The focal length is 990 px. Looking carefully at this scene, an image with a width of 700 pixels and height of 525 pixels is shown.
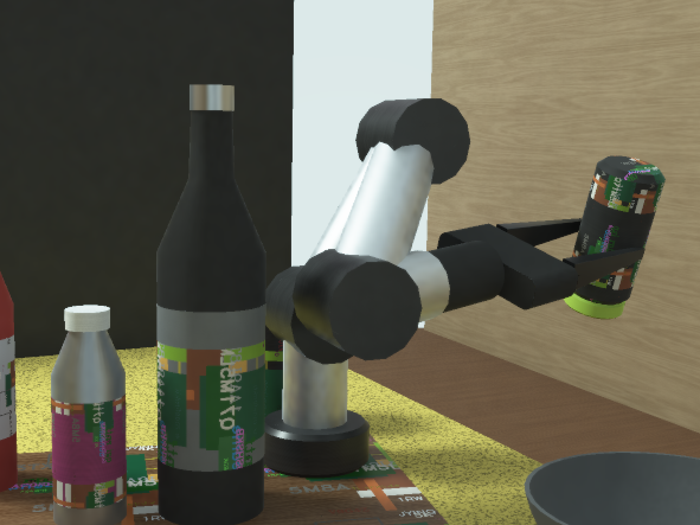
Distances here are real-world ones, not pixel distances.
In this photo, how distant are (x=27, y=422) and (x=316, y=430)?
11.81 inches

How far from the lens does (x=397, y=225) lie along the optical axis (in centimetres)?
72.7

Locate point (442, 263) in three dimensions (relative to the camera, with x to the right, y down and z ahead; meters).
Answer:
(0.069, 0.001, 0.738)

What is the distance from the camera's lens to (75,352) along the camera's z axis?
2.180 feet

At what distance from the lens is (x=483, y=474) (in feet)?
2.620

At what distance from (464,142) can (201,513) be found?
351 mm

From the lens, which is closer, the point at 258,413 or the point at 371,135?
the point at 258,413

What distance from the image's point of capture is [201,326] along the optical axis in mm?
662

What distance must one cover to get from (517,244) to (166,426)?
324 mm

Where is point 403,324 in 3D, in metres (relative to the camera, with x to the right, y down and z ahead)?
(0.037, 0.042, 0.682)

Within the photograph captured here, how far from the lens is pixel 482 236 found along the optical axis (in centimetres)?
82.3

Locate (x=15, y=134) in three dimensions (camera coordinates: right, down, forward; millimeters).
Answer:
(-383, -147, 1134)

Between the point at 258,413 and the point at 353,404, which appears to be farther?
the point at 353,404

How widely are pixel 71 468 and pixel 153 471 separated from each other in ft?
0.426

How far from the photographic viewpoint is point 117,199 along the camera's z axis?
119.6 centimetres

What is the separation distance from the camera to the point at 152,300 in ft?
4.041

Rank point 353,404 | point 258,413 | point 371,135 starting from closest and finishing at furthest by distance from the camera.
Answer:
point 258,413
point 371,135
point 353,404

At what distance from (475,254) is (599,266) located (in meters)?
0.132

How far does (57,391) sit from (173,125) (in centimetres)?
60.7

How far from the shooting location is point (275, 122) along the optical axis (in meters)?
1.276

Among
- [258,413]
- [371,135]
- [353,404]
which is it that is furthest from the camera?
[353,404]

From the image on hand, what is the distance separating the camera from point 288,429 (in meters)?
0.790
